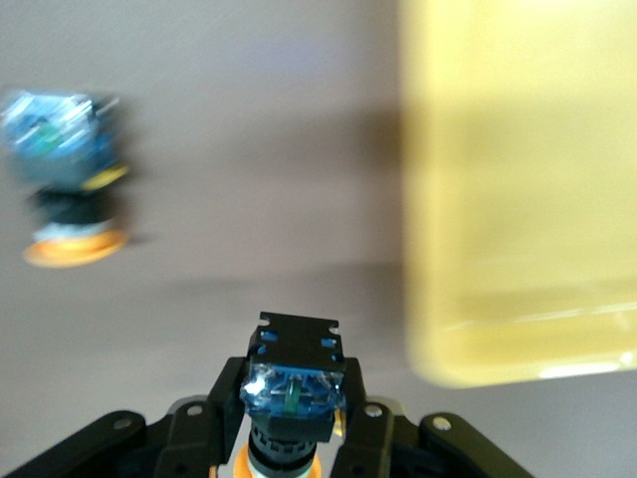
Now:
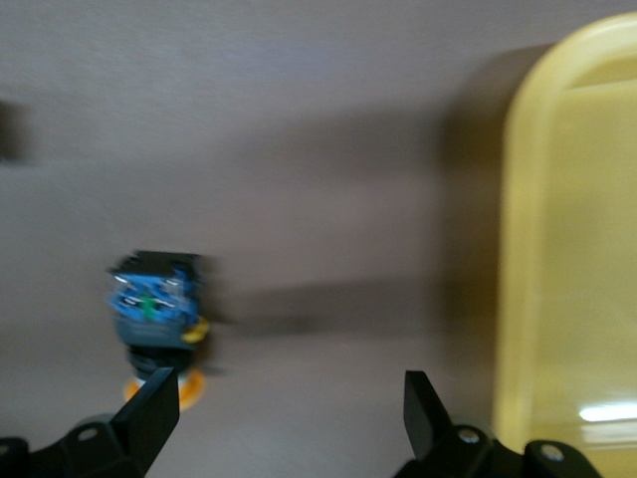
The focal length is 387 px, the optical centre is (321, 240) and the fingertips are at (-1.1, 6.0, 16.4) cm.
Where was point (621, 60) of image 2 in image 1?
out of view
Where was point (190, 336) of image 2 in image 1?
[93, 180]
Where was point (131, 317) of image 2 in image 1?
[27, 148]
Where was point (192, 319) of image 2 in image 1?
[95, 160]
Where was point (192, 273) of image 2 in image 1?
[100, 104]
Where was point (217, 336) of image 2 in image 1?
[138, 196]
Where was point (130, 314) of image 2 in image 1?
[27, 144]
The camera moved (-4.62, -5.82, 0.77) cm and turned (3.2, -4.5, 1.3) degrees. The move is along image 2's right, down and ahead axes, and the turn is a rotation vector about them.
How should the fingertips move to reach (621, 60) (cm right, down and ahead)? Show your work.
In image 1: out of view, so can't triangulate
Depth by eye ~ 15.4 cm
Right of the camera ~ 12.1 cm
Down from the camera ~ -7.3 cm
Offset = (right, down, depth) - fingertips = (12.1, -7.3, 15.4) - (-1.1, 6.0, 16.4) = (13.2, -13.3, -1.0) cm
Would the fingertips close on that exact spot? no
